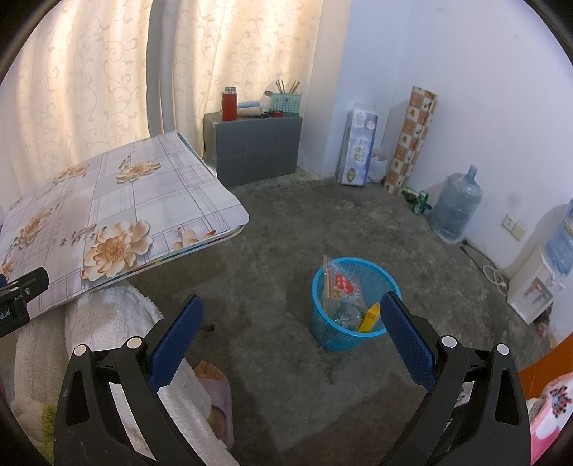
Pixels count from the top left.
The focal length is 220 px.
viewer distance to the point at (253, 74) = 111.7 centimeters
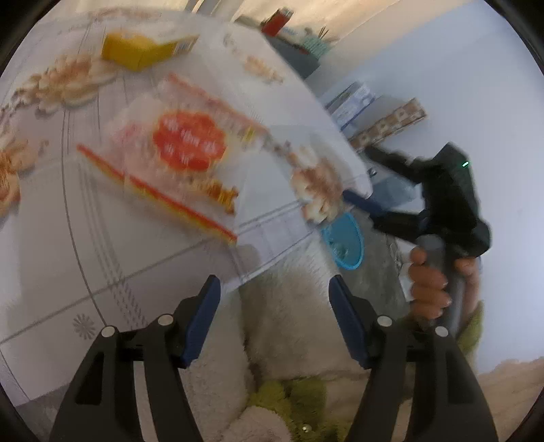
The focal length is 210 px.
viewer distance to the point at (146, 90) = 14.3 centimeters
